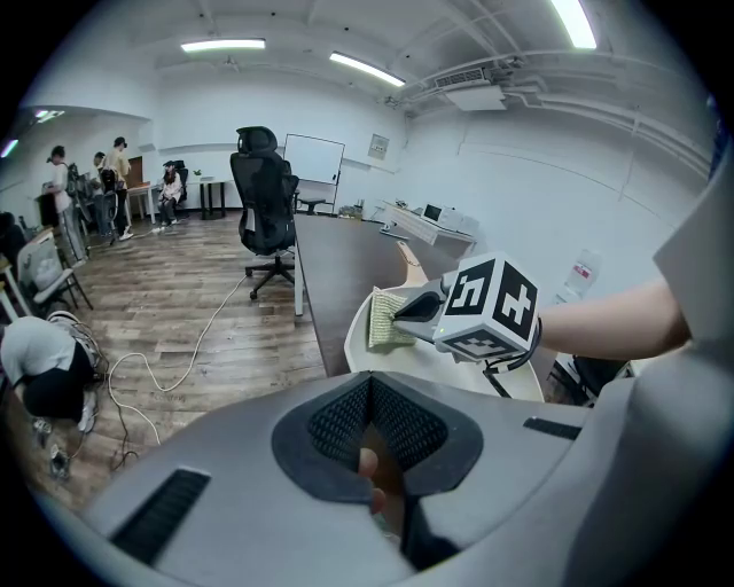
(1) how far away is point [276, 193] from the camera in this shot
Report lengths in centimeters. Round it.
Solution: 95
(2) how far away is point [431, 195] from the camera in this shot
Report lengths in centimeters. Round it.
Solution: 329
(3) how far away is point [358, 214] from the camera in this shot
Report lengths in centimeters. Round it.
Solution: 450
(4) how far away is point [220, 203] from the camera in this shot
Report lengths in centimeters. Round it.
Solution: 285
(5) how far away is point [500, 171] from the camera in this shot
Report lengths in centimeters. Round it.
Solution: 202
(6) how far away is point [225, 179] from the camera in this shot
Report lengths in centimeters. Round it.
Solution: 260
